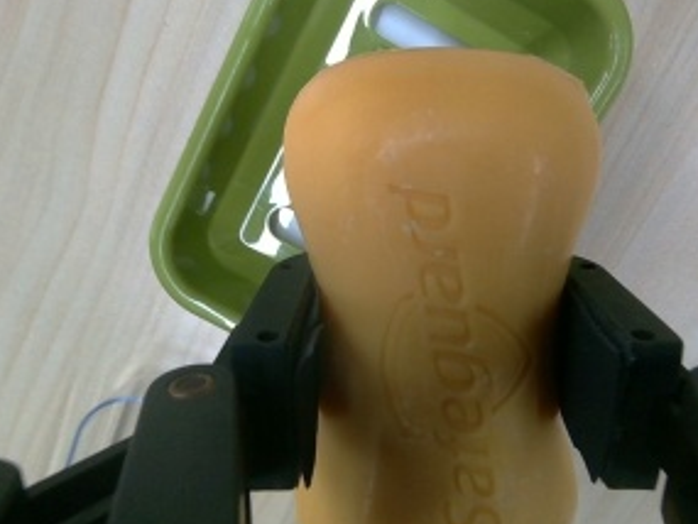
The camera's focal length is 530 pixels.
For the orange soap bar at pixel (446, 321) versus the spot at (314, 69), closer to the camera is the orange soap bar at pixel (446, 321).
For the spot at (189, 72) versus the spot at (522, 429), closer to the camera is the spot at (522, 429).
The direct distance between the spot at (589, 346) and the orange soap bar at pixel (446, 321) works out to 0.8 inches.
